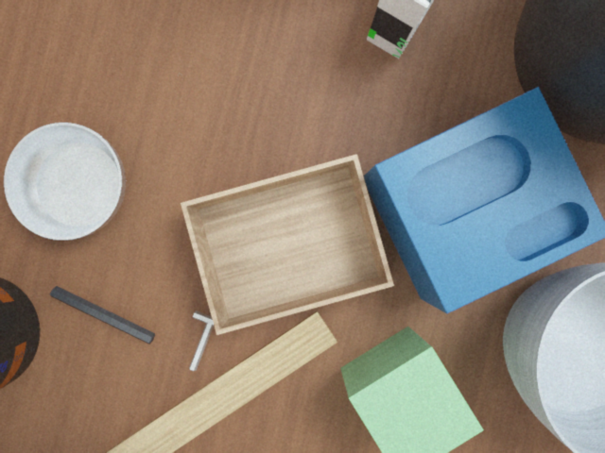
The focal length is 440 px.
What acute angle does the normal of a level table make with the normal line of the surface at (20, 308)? 86 deg
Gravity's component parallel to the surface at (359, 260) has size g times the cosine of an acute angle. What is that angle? 90 deg
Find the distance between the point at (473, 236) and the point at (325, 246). 9.7 cm
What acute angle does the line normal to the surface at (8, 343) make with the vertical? 86 deg
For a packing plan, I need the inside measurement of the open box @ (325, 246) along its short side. 7.9 cm
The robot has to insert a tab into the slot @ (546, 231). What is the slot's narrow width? 2.1 cm
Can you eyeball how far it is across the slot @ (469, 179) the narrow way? 3.5 cm
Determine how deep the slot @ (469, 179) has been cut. 0.9 cm
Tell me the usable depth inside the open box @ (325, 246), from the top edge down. 3.4 cm
